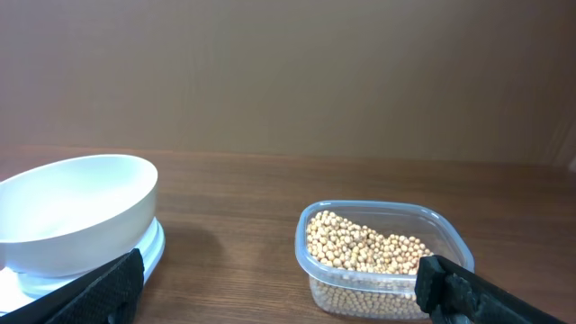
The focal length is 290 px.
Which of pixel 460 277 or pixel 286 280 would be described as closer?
pixel 460 277

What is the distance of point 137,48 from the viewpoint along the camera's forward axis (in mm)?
562

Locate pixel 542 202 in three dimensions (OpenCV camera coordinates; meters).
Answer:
(0.424, 0.068, 0.475)

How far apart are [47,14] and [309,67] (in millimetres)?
505

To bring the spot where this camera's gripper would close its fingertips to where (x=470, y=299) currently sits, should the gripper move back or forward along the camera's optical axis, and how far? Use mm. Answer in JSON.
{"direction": "back", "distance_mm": 22}

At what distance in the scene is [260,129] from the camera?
2.033ft

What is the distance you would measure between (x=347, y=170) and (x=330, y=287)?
0.337 metres

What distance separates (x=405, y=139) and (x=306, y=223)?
0.391 metres

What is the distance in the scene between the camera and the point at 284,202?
1.546 feet

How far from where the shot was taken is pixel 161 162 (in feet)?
1.959

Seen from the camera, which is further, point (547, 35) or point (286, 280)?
point (547, 35)

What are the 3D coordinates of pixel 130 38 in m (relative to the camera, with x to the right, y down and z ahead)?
(-0.297, -0.236, 0.554)

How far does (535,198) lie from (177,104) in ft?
2.245

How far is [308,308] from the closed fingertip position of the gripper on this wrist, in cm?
23.2

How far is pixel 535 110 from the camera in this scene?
0.560 meters

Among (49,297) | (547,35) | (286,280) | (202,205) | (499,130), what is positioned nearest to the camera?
(49,297)

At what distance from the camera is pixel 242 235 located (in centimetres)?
39.6

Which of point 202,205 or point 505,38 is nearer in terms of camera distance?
point 202,205

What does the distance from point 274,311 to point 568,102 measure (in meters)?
0.661

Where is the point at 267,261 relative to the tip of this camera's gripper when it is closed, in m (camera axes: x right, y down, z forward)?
(-0.021, 0.086, 0.259)

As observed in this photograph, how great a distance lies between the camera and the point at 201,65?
568 millimetres

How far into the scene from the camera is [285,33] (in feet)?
1.743

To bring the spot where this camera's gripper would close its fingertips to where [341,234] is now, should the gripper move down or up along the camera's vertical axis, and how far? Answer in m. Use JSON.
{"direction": "down", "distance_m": 0.042}

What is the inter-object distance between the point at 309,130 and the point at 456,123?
0.973 ft

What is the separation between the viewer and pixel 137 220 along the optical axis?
29.1cm

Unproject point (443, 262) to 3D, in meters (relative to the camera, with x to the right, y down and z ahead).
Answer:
(0.048, 0.030, 0.087)

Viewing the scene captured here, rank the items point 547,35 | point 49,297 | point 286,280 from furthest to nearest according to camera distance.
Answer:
point 547,35, point 286,280, point 49,297
